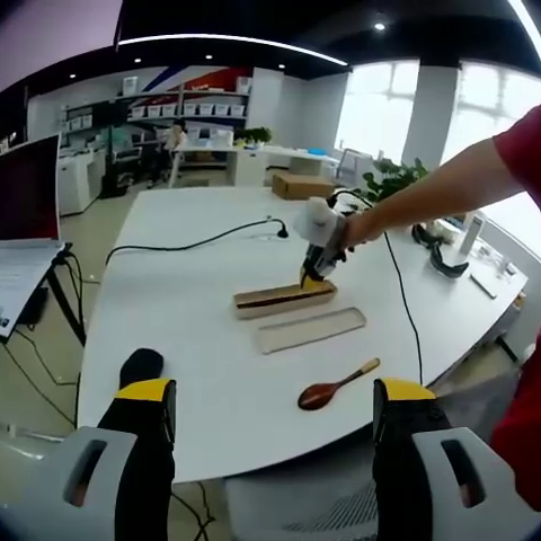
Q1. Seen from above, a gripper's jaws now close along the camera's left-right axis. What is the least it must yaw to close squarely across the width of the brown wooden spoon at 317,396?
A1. 53 deg

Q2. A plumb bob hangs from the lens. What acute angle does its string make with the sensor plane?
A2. 35 deg

